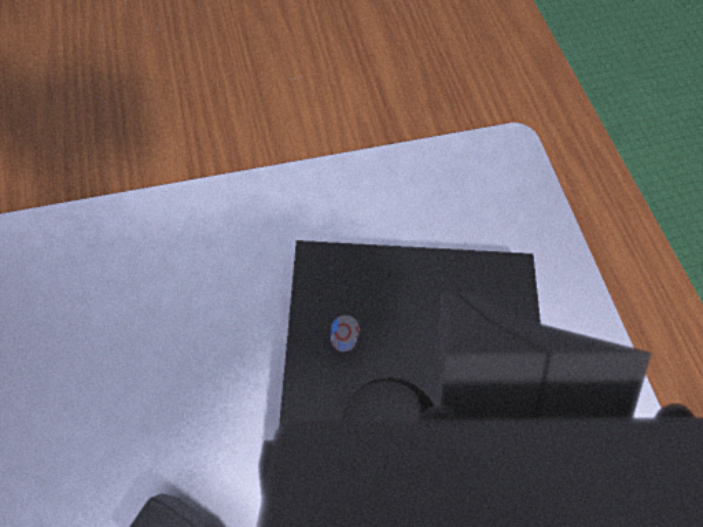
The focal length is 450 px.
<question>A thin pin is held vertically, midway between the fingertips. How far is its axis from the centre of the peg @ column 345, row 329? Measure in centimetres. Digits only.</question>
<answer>2.8</answer>
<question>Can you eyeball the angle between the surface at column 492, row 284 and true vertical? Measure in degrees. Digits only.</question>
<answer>90</answer>
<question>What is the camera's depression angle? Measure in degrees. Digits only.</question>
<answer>70</answer>
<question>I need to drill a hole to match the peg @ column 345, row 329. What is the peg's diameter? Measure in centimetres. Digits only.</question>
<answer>1.1</answer>
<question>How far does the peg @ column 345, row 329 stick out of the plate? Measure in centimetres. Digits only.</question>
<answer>1.9</answer>
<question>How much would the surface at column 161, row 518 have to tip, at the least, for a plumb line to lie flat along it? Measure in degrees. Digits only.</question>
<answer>88</answer>
